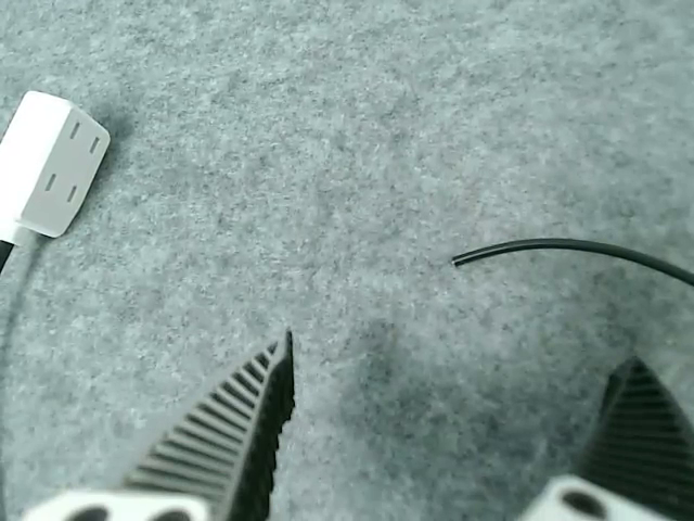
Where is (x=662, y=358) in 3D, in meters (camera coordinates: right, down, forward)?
(0.093, 0.028, 0.144)

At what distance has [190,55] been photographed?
0.702 feet

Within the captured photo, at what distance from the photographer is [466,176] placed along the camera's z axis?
0.571 ft

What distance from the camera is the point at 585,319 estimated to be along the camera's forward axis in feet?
0.497

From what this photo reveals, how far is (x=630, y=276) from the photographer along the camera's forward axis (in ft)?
0.505

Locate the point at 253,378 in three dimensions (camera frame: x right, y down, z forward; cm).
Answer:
(-2.0, 2.5, 10.4)

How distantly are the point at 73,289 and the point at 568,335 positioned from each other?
0.568 feet

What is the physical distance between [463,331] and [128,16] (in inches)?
8.18

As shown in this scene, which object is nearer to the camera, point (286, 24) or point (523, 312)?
point (523, 312)

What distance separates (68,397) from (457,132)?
16.6 centimetres

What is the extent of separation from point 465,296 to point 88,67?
0.194 metres

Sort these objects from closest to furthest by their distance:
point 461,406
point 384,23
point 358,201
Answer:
point 461,406, point 358,201, point 384,23

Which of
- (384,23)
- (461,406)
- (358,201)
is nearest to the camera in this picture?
(461,406)

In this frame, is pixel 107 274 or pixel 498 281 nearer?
pixel 498 281

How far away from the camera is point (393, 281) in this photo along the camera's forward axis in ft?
0.540

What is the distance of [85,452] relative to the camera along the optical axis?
0.160 meters

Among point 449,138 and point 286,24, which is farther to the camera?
point 286,24

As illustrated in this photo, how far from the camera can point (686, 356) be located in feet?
0.470

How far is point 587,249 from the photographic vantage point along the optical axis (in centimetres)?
15.9

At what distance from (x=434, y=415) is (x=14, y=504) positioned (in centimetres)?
13.9

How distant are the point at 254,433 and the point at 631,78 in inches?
7.06

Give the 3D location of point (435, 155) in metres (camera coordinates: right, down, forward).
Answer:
(0.033, -0.039, 0.179)

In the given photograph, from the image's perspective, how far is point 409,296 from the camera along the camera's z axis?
162mm
